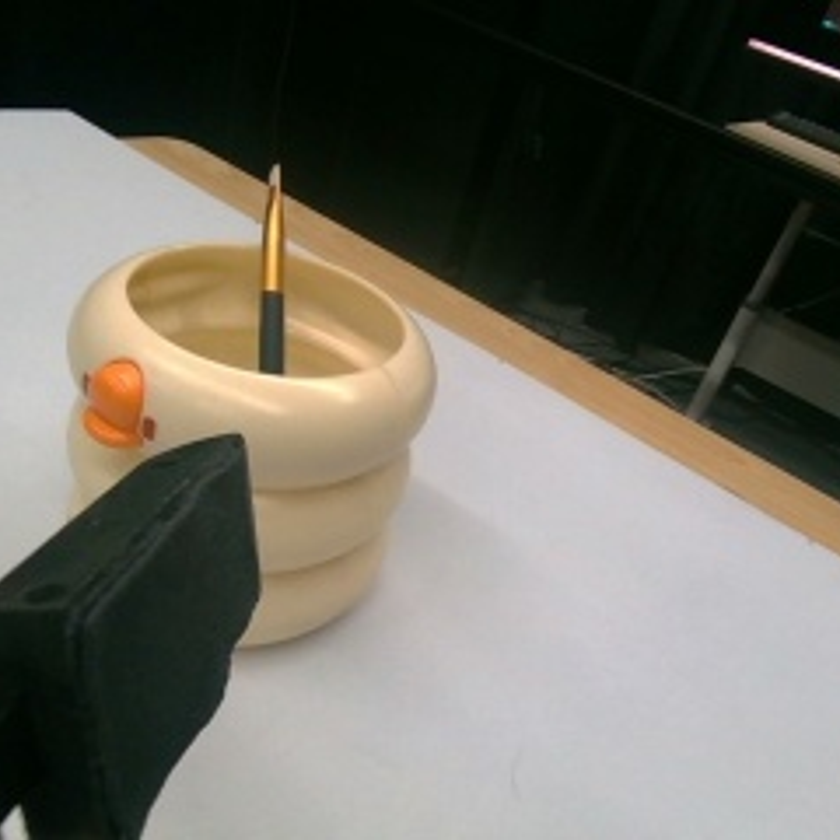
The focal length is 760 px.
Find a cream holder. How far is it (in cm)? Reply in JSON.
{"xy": [344, 463], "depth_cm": 20.6}
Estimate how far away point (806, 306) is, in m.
1.75
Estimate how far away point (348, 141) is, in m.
1.70
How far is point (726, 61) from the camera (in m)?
1.90
